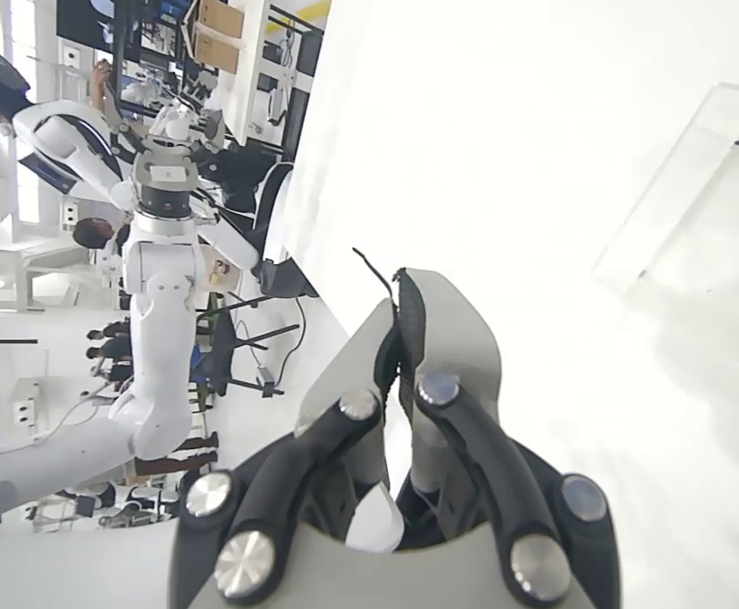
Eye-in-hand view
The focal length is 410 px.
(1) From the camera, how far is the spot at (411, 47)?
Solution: It's roughly 414 mm from the lens.
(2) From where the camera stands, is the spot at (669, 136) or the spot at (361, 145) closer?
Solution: The spot at (669, 136) is nearer the lens.
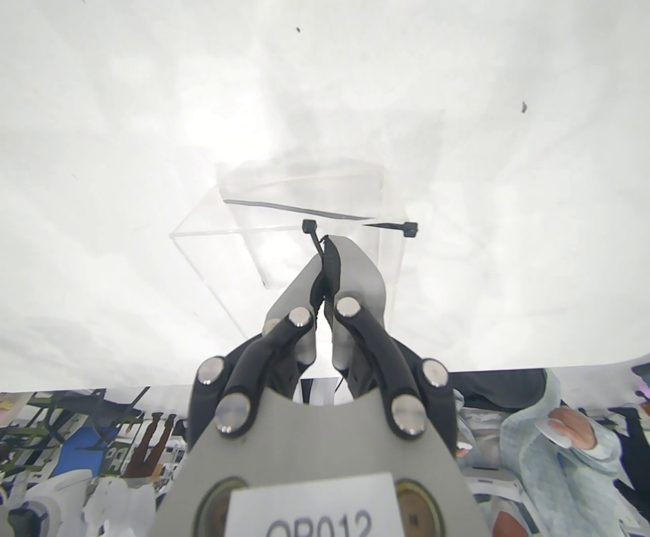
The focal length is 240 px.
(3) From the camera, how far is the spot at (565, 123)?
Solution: It's roughly 95 mm from the lens.
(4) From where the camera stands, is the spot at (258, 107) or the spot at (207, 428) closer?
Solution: The spot at (207, 428) is nearer the lens.
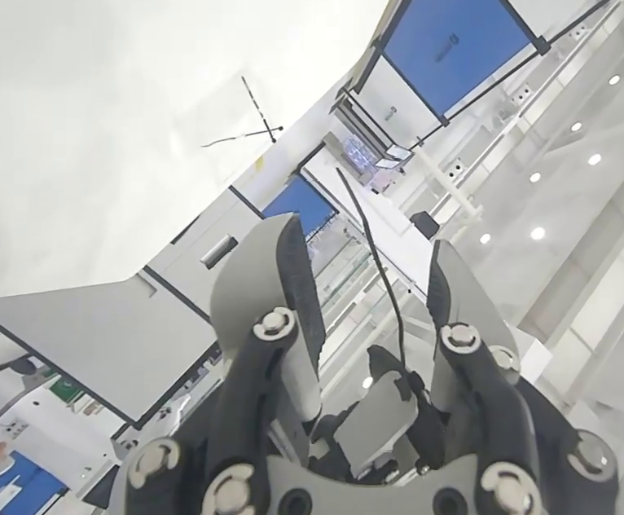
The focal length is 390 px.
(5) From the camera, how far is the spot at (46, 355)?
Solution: It's roughly 1168 mm from the lens.
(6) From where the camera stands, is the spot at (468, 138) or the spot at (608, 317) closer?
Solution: The spot at (608, 317) is nearer the lens.
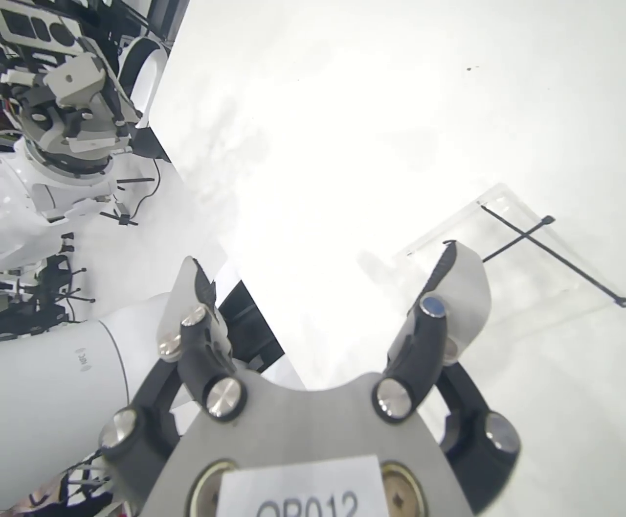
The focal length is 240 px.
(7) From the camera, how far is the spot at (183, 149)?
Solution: It's roughly 442 mm from the lens.
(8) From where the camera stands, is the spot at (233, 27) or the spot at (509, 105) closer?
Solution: The spot at (509, 105) is nearer the lens.
